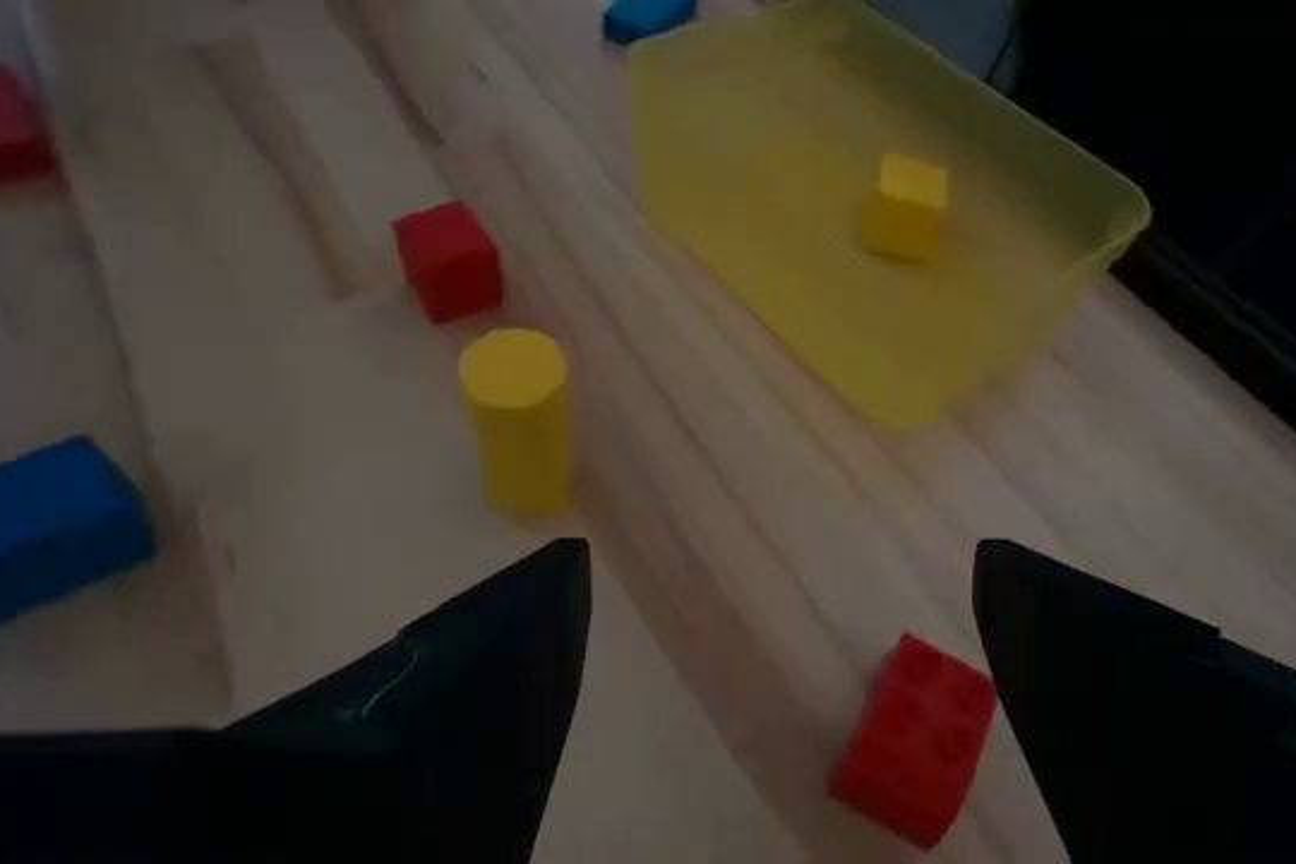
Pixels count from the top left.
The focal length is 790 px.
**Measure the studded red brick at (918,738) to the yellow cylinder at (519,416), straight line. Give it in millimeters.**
142 mm

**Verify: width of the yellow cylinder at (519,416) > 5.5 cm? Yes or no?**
no

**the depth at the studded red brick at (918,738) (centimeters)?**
22 cm

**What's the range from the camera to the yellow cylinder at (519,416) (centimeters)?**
22 cm

